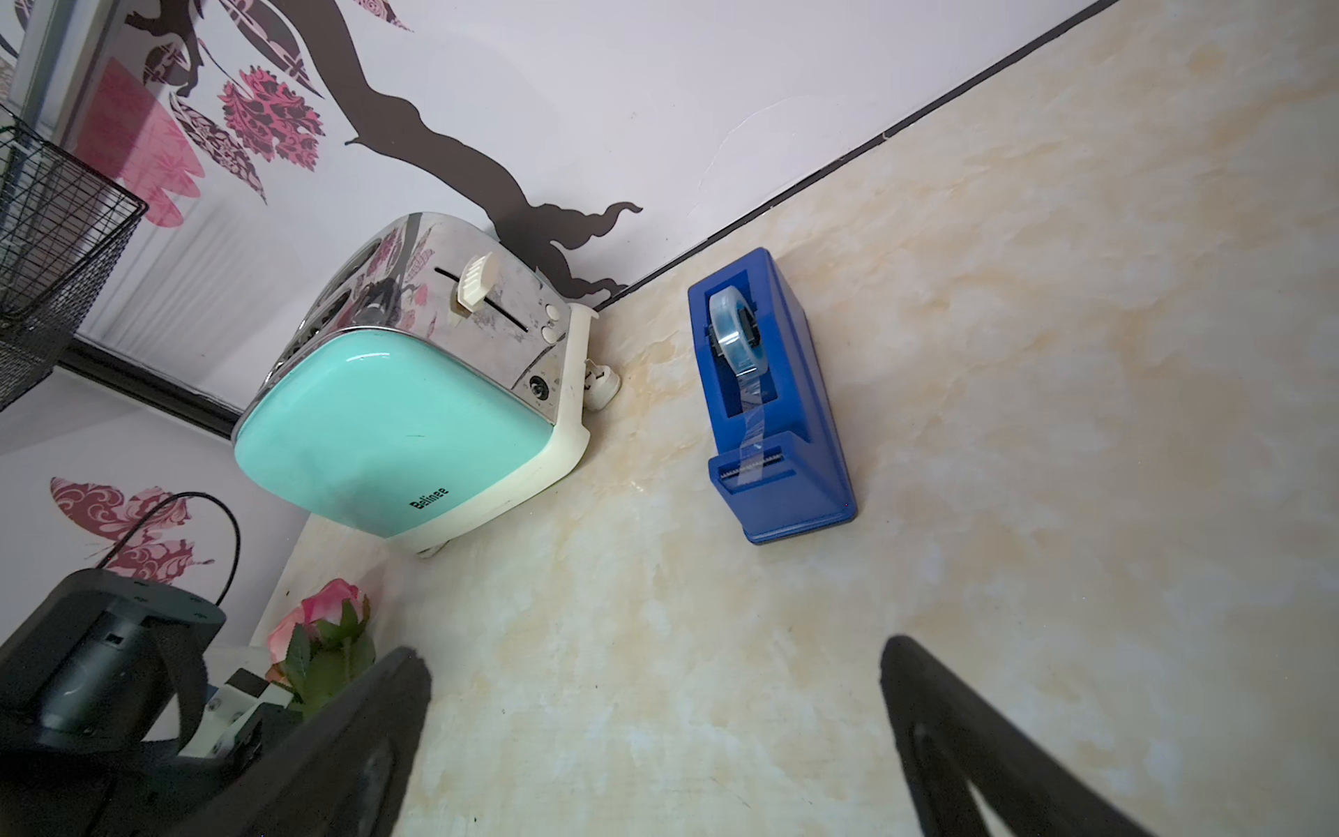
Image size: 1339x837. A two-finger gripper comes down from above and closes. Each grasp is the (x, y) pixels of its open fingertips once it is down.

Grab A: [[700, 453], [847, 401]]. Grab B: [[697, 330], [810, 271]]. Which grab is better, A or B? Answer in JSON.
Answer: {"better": "A", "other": "off_balance"}

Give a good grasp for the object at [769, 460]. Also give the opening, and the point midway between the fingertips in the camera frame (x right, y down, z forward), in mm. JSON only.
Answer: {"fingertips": [[680, 371], [816, 313]], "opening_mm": 89, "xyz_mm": [54, -32, 281]}

